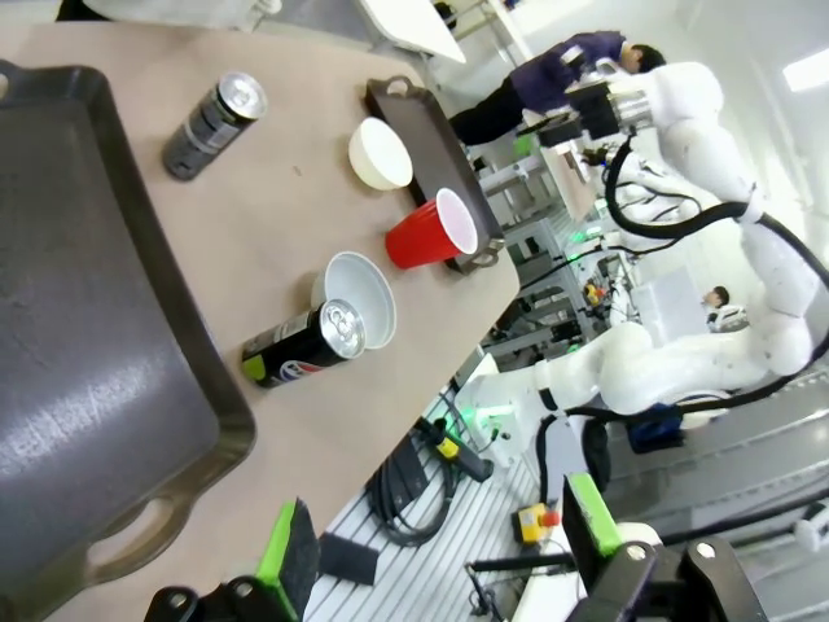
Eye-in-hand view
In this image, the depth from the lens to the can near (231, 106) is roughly 34 cm.
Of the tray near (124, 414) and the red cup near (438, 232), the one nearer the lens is the tray.
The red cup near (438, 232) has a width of 8 cm.
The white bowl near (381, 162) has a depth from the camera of 65 cm.
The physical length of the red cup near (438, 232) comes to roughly 13 cm.
